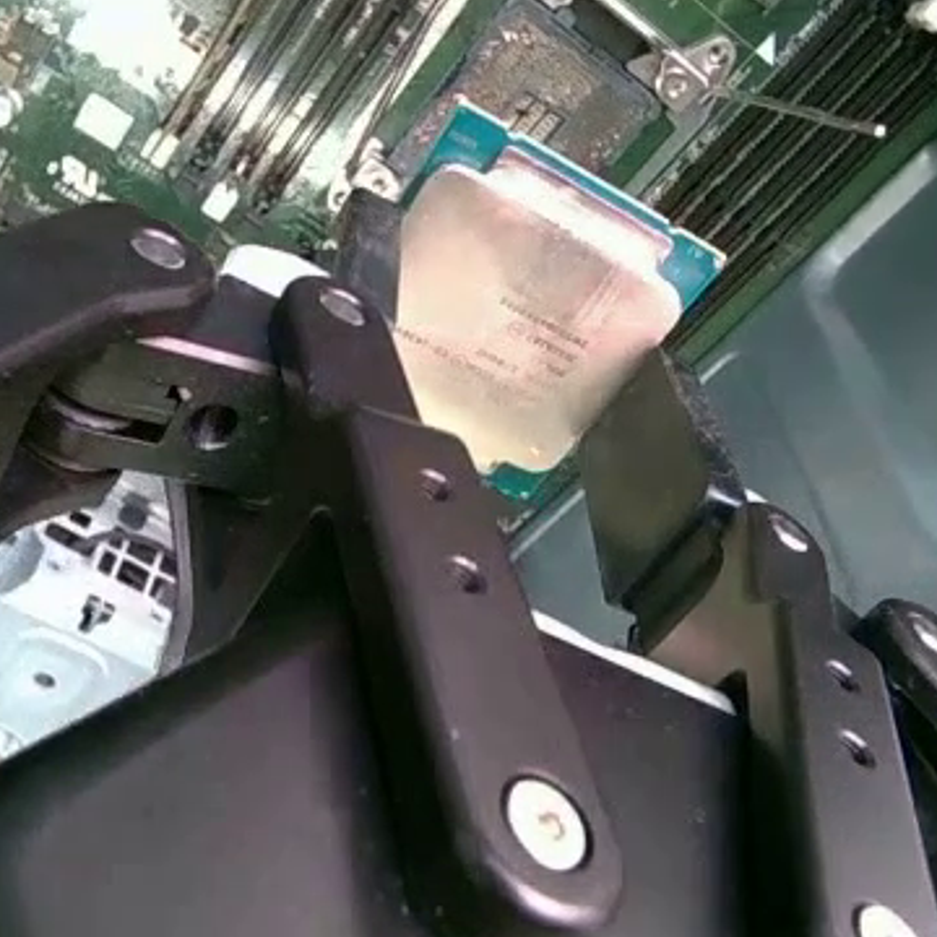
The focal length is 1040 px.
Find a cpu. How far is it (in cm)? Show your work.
Location: (524, 318)
Edge pixels: (398, 238), (623, 378)
Apparent size = √((623 - 398)² + (378 - 238)²) = 265 px
Physical size ≈ 4.0 cm
Distance from the camera = focal length × physical size / apparent size = 1040 × 4.0 / 265 = 15.7 cm
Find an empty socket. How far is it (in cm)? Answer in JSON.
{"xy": [550, 74], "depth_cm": 27.3}
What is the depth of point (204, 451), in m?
0.105
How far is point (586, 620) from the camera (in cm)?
30.5
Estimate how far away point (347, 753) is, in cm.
6.8
